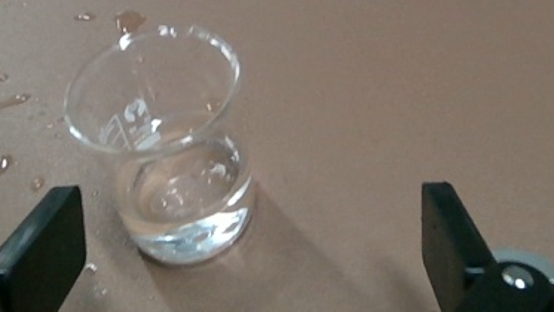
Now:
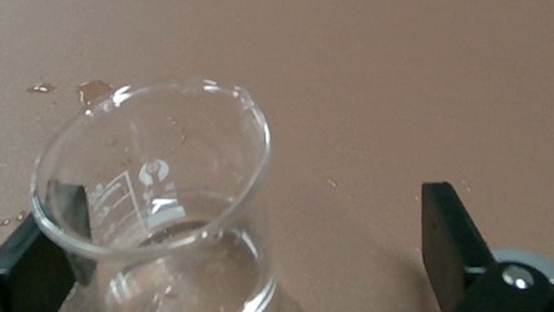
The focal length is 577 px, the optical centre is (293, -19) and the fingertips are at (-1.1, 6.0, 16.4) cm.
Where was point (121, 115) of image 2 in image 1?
[133, 53]
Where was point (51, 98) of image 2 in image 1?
[93, 25]
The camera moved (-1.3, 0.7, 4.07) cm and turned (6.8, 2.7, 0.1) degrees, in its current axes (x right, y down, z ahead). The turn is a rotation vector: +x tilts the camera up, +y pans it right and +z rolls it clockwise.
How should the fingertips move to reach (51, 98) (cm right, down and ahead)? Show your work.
Same point in image 1: (93, 25)
Lens distortion: small
Corrected for the turn = (93, 25) rotated by (-6.8, -2.7, -0.1) degrees = (59, 97)
Disparity in x = 59 - 51 = 8 px, too small to triangulate
Depth: about 23.5 cm
Right of the camera = (x - centre x) * depth / focal length = (51 - 293) * 23.5 / 577 = -9.9 cm
Down from the camera = (y - centre y) * depth / focal length = (98 - (-19)) * 23.5 / 577 = 4.8 cm
From the fingertips = (right, down, depth) - fingertips = (-9.9, 4.8, 23.5) - (-1.1, 6.0, 16.4) = (-8.8, -1.2, 7.1) cm
Between the fingers? no
